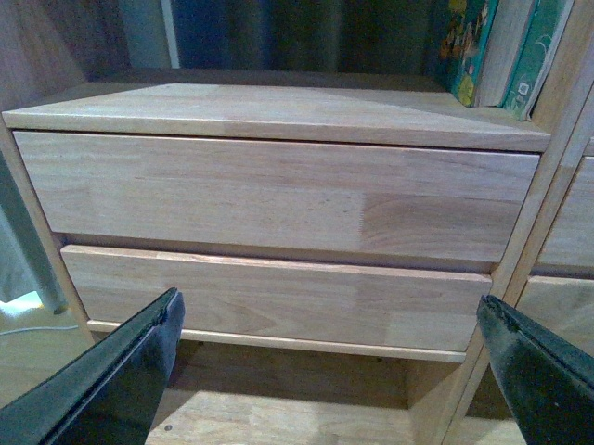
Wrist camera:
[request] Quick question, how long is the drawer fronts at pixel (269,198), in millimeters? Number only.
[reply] 543
